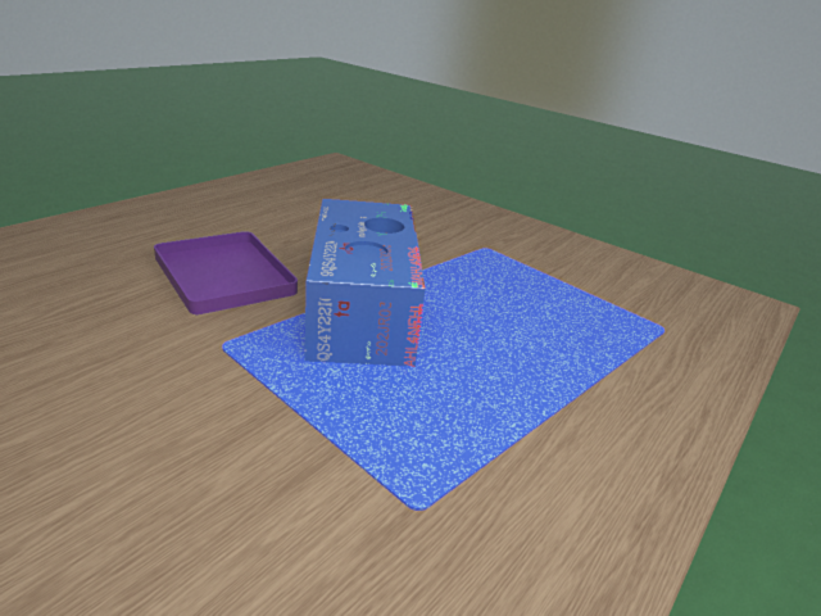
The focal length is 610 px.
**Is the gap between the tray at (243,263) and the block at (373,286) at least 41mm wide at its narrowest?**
no

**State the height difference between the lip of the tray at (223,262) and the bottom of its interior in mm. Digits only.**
12

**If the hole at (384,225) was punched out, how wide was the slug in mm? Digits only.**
40

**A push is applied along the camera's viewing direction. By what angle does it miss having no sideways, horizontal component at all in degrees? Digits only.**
61

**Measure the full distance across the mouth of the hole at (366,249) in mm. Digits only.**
38

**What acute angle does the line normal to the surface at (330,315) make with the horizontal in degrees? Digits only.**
0

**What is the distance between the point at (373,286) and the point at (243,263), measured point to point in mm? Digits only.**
238

